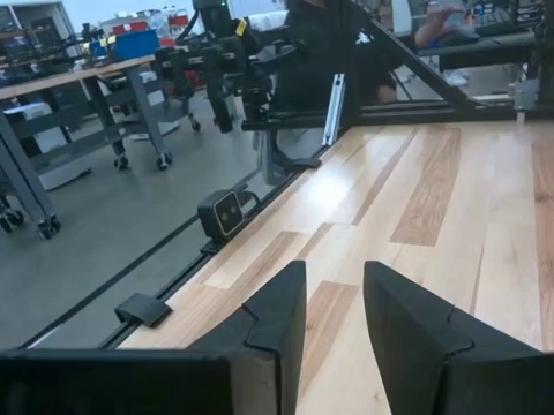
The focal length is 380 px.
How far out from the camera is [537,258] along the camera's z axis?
0.315 m

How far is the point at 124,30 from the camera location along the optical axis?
8.391 ft

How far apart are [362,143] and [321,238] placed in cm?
30.4

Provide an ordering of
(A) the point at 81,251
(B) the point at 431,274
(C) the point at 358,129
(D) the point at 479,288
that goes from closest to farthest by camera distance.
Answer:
(D) the point at 479,288 → (B) the point at 431,274 → (C) the point at 358,129 → (A) the point at 81,251

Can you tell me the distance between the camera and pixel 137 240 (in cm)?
225.8

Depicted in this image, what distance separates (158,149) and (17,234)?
1.291 m

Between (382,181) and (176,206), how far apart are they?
2.218 metres

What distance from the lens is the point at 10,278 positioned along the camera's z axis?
2.181 m

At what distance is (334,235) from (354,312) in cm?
12.6

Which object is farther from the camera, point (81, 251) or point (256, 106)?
point (81, 251)

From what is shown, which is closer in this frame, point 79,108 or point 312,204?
point 312,204

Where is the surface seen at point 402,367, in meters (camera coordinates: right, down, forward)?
(0.026, 0.033, 0.075)

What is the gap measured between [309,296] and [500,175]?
304mm

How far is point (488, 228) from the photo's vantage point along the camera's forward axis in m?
0.368

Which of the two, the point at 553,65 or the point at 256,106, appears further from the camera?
the point at 256,106

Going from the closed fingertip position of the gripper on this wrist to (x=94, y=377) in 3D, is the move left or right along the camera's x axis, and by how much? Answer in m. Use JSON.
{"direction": "left", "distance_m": 0.035}

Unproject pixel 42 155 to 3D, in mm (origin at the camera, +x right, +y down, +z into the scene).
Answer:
(-1858, -416, 3086)

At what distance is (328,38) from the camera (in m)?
0.724

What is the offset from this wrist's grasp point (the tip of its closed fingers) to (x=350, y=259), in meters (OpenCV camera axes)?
(0.057, 0.034, 0.268)

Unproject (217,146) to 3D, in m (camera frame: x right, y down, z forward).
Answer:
(-0.562, -0.580, 3.648)

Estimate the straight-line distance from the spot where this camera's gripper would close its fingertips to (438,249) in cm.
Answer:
28.9

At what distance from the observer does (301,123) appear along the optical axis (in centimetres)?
81.6

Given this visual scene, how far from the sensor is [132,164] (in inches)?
147.44

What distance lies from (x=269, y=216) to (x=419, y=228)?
0.195m

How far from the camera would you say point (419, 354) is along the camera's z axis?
0.067 meters

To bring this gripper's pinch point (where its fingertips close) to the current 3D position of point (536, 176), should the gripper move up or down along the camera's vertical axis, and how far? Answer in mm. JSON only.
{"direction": "up", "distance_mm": 56}

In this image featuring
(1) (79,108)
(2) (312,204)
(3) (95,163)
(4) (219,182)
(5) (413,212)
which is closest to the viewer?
(5) (413,212)
